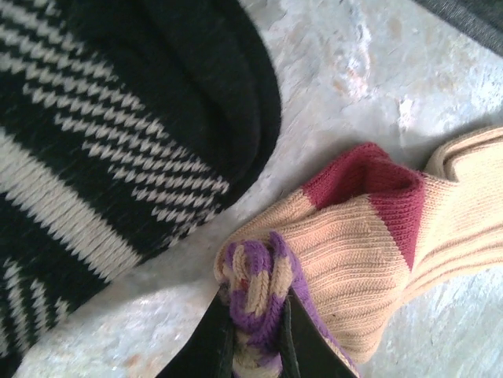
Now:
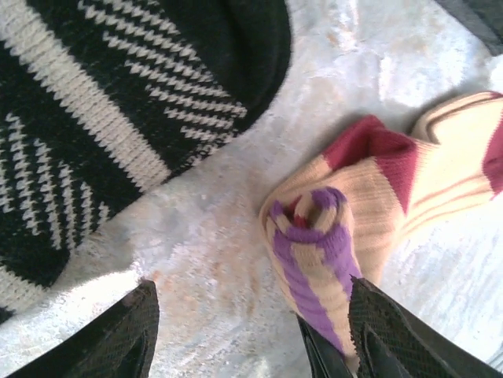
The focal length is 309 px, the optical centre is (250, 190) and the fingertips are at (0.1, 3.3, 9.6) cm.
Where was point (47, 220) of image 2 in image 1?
out of view
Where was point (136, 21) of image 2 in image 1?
[93, 100]
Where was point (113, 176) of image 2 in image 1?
[71, 270]
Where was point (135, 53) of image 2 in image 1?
[93, 134]
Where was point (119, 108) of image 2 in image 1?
[77, 193]
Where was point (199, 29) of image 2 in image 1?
[165, 103]
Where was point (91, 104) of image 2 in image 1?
[43, 193]
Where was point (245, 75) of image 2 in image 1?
[225, 147]
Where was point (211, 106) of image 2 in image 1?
[187, 183]
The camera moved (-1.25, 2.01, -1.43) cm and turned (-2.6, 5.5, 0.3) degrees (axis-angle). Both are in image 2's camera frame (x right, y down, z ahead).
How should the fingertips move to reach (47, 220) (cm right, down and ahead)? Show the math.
In image 1: out of view, so can't triangulate
Depth by eye ≈ 7.8 cm
Right of the camera = (x - centre x) · depth / focal length = (47 - 250) · 7.8 / 309 = -5.1 cm
Down from the camera = (y - centre y) · depth / focal length = (220 - 190) · 7.8 / 309 = 0.8 cm
From the fingertips = (right, down, depth) - fingertips = (-5.1, 0.8, 7.8) - (0.1, 3.3, 9.6) = (-5.2, -2.5, -1.8) cm
Between the fingers? no
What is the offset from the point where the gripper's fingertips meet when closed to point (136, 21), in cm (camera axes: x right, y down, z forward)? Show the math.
In image 1: (93, 100)
Lens distortion: small
Without the rotation = (93, 100) rotated by (2.6, -5.5, -0.3) degrees = (50, 80)
Shift in x = 50 - 136 = -86 px
Pixels from centre = 50 - 250 = -200 px
Depth = (focal length · move right - pixels from centre · move ahead) / shift = (309 · (-1.25) - (-200) · (-1.43)) / (-86) = (-386.25 - 286) / (-86) = -672.25 / (-86) = 7.8 cm
Right of the camera = (x - centre x) · depth / focal length = (136 - 250) · 7.8 / 309 = -2.9 cm
Down from the camera = (y - centre y) · depth / focal length = (21 - 190) · 7.8 / 309 = -4.3 cm
From the fingertips = (right, down, depth) - fingertips = (-2.9, -4.3, 7.8) - (0.1, 3.3, 9.6) = (-3.0, -7.6, -1.8) cm
Between the fingers? no
